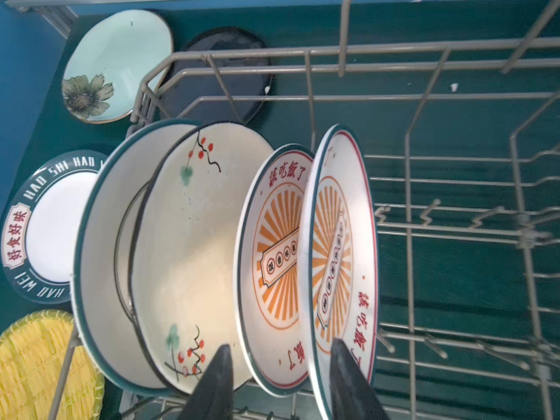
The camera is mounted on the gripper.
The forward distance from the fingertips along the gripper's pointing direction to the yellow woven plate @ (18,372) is 168 mm.
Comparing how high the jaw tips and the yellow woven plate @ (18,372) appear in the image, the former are higher.
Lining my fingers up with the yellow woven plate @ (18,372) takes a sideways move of 321 mm left.
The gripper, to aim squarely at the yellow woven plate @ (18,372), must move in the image down.
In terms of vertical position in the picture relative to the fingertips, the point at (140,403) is further down.
